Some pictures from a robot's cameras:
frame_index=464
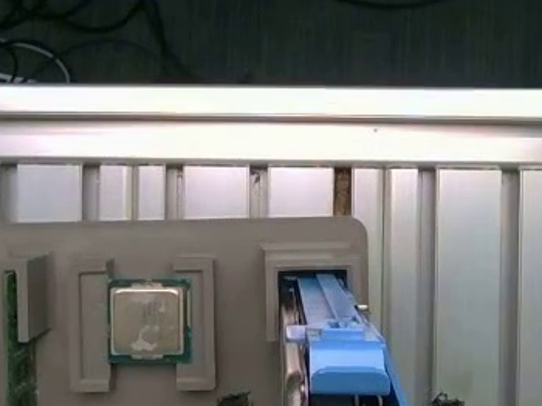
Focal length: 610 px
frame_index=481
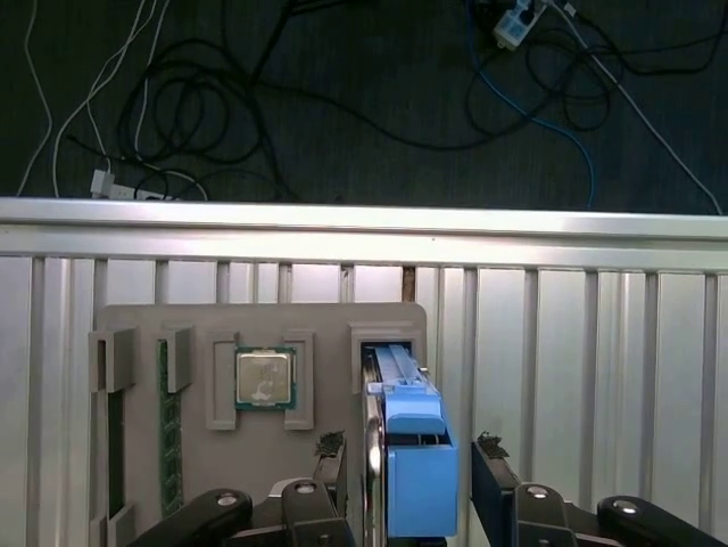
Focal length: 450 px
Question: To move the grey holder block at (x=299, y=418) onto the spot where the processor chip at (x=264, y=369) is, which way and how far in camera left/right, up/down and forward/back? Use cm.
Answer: 2.1 centimetres to the left / 3.0 centimetres up / 0.3 centimetres back

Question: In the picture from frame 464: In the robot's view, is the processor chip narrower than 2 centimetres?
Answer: no

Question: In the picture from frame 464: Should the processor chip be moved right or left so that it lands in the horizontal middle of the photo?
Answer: right

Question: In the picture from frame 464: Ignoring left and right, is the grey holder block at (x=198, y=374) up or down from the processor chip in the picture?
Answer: down

